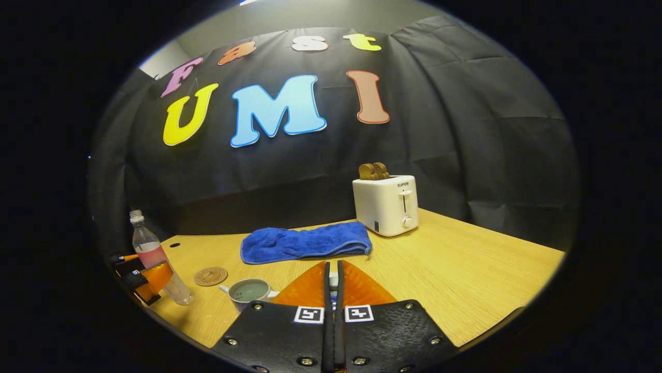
Input: Depth of the blue towel at (305,242) from the viewer?
(A) 40.0 cm
(B) 85.5 cm
(C) 18.7 cm
Output: (A)
Input: I want to know how far the spot at (448,218) is from the camera.
(A) 118.9 cm
(B) 42.2 cm
(C) 70.8 cm
Output: (B)
Input: ok so the spot at (364,240) and the spot at (360,151), which one is further away from the camera in this shot
(A) the spot at (360,151)
(B) the spot at (364,240)
Output: (A)
Input: Is the coaster at (211,276) farther from the camera than the spot at (412,181), or is it the other way around?
(A) the spot at (412,181)
(B) the coaster at (211,276)
Output: (A)
